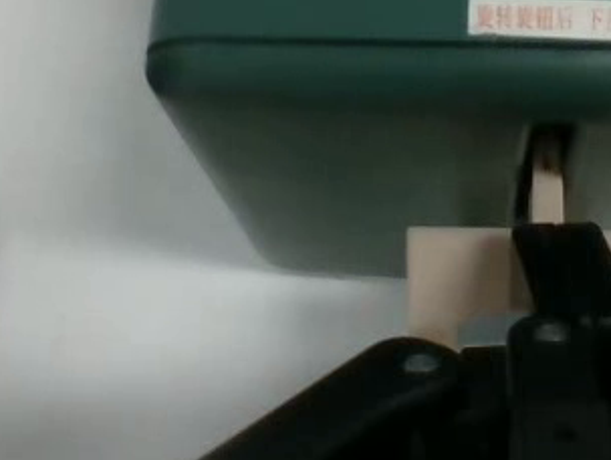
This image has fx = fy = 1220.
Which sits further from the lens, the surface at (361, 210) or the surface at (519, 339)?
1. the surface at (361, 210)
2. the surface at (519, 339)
1.
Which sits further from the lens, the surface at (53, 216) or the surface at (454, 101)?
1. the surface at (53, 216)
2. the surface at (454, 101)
1.
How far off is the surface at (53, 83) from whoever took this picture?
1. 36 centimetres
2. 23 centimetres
1.
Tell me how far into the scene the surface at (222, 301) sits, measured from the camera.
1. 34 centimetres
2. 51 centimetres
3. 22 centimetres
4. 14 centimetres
1.
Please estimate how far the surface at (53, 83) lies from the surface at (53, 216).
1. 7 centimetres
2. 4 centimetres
2.
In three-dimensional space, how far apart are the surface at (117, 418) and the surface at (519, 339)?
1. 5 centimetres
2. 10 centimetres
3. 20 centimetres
3.
